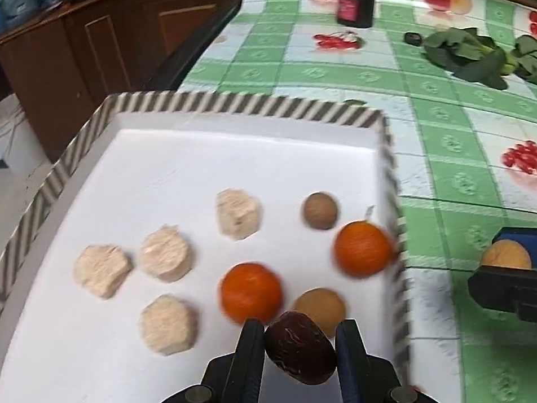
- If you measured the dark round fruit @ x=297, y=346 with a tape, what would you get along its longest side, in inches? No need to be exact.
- 1 inch.
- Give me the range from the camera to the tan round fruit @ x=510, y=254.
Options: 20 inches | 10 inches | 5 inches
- 5 inches
